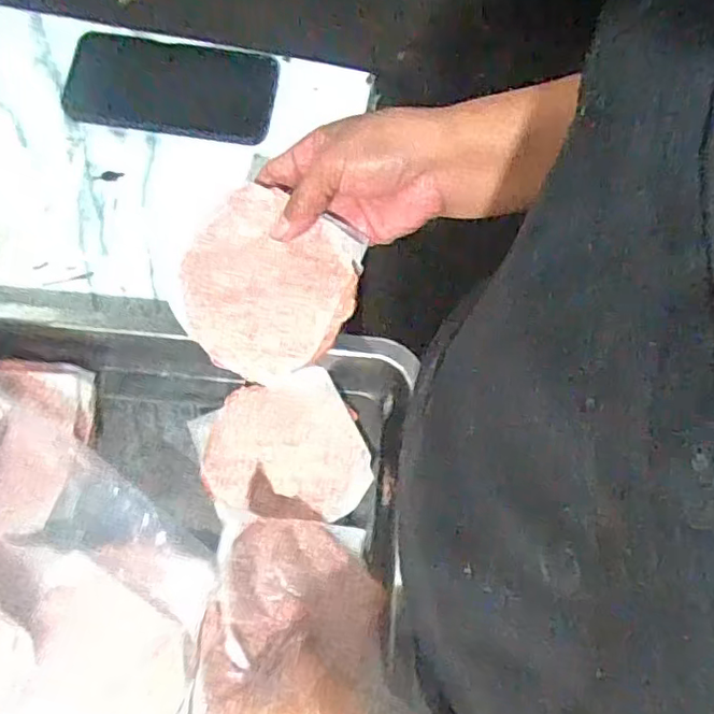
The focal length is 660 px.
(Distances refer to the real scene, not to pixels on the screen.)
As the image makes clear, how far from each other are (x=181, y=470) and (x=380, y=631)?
187 mm

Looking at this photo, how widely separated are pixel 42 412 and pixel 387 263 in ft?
0.833

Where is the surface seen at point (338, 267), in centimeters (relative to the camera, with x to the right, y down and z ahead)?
(-1.1, -5.3, 39.4)

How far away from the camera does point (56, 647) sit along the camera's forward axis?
400 millimetres

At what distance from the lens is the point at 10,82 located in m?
0.559

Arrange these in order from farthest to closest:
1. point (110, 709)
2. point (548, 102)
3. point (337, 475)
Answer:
point (337, 475)
point (110, 709)
point (548, 102)

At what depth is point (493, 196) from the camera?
357 millimetres

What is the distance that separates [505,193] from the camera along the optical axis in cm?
35.5

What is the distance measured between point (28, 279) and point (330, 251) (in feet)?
0.882

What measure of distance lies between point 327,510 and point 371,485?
0.035m

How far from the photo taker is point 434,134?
0.343 metres

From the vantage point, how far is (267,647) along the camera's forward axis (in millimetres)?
358

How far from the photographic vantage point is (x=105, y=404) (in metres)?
0.486

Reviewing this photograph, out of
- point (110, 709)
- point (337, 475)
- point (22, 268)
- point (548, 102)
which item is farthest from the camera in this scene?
point (22, 268)

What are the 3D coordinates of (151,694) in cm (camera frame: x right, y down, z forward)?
(-12.5, 20.4, 40.1)

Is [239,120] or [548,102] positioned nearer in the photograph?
[548,102]

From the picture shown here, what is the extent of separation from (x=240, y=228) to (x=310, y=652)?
24.6cm

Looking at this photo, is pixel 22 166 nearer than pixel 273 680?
No

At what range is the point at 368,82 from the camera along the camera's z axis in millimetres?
567

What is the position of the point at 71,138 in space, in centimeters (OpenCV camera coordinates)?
(-23.7, -18.2, 55.0)

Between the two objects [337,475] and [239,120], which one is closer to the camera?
[337,475]

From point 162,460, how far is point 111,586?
3.83 inches

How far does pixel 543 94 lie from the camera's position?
1.089 ft
